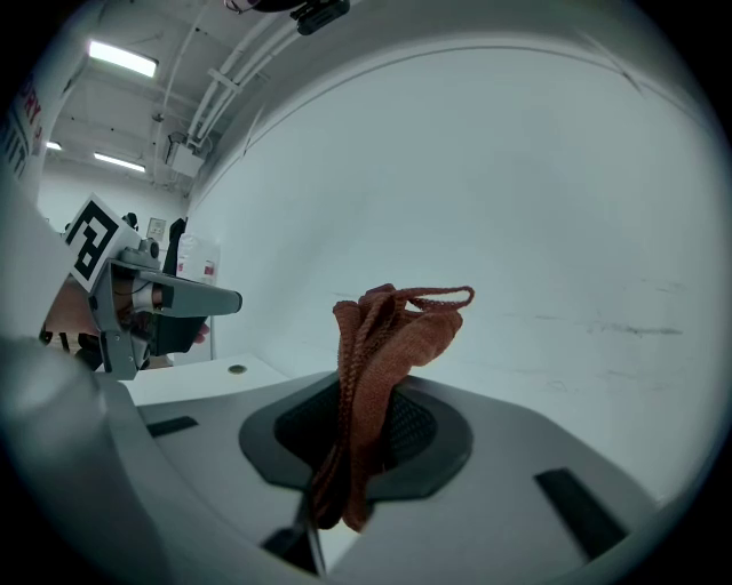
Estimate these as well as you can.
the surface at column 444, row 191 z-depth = 14.5in
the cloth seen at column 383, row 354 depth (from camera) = 3.3in
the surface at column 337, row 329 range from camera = 18.7in
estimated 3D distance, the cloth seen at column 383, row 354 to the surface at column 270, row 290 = 27.2in
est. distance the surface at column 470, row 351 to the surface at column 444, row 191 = 14.6in
